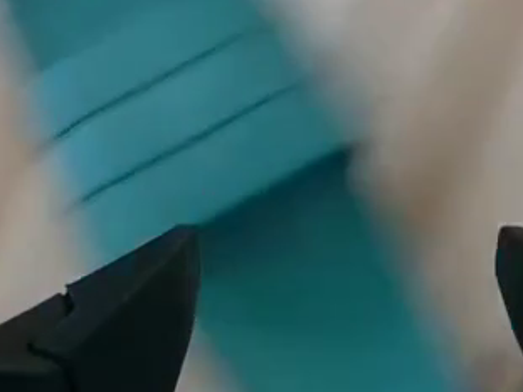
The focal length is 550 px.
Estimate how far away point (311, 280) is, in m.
0.196
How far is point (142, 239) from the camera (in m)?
0.167
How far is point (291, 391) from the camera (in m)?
0.193
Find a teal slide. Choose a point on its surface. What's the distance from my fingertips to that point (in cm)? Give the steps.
Where the fingertips would meet: at (351, 248), depth: about 11.0 cm
Teal slide: at (197, 138), depth: about 17.3 cm
Forward = object depth - fingertip depth = 17.3 - 11.0 = 6.3 cm
Right of the fingertips: about -4.3 cm
Down from the fingertips: about -2.4 cm
Total distance = sqrt(forward^2 + right^2 + down^2) = sqrt(6.3^2 + (-4.3)^2 + (-2.4)^2) = 8.0 cm
